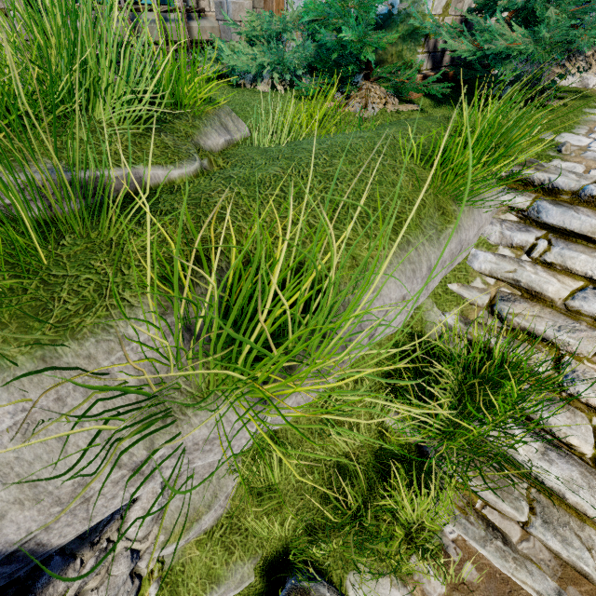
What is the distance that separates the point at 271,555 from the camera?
8.16 feet

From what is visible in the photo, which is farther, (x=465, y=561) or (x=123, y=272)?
(x=465, y=561)

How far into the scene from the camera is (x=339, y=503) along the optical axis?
249 centimetres

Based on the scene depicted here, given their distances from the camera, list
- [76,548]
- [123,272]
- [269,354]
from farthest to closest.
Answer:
[76,548] > [123,272] > [269,354]

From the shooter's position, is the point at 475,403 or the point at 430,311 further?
the point at 430,311

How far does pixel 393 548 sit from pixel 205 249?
256 cm

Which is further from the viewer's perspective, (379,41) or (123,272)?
(379,41)

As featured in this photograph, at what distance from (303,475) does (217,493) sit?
73cm

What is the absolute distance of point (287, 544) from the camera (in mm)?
2473

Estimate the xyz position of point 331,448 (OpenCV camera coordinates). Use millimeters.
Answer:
(310, 1372, 2719)

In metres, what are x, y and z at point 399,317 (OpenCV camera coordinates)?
(0.63, 0.12, 1.87)

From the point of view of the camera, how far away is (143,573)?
228 centimetres

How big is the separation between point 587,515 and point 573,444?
476mm

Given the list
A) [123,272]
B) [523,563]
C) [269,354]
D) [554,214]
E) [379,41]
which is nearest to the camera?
[269,354]

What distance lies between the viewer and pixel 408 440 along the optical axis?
2.61 metres

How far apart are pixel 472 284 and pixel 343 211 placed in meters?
1.89

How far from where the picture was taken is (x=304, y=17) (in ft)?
12.2

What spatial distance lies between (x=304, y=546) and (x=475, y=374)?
2.03 meters

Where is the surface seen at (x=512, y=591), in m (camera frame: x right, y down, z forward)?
(1.52, 2.08, 2.11)

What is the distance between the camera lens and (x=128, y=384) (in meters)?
1.21

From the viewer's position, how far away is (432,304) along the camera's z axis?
2971 millimetres

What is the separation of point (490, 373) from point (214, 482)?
8.08ft

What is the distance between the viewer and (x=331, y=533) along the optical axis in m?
2.38
